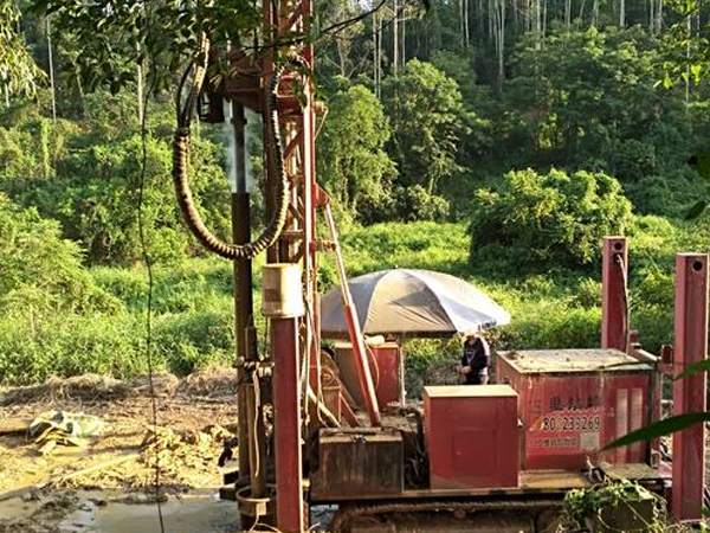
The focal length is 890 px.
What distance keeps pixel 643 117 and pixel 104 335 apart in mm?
26742

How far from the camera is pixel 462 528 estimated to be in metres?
7.26

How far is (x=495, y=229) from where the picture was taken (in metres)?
24.7

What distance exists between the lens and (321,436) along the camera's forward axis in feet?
23.3

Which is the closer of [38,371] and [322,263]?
[38,371]

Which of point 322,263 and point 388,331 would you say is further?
point 322,263

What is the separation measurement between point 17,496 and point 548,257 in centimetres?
1621

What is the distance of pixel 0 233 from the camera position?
19.8 meters

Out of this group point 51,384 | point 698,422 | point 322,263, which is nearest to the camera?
point 698,422

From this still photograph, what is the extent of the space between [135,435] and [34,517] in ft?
11.1

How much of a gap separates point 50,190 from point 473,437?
28.5 meters

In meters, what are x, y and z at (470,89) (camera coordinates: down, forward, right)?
(-8.44, 42.50, 5.50)

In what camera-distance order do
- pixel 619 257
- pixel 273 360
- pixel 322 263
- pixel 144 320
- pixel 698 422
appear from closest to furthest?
1. pixel 698 422
2. pixel 273 360
3. pixel 619 257
4. pixel 144 320
5. pixel 322 263

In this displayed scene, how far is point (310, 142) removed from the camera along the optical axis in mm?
7129

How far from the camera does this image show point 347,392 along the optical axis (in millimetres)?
8367

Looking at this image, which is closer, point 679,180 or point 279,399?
point 279,399

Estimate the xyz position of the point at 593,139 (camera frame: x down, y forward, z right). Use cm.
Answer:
(-522, 3659, 979)

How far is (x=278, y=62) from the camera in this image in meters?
3.64

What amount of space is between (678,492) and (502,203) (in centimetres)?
1805

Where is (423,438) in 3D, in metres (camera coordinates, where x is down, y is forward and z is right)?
(1.44, 7.48, 0.57)

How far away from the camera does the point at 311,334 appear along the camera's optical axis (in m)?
7.23

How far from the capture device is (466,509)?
7184 millimetres

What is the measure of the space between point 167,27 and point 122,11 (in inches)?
8.6
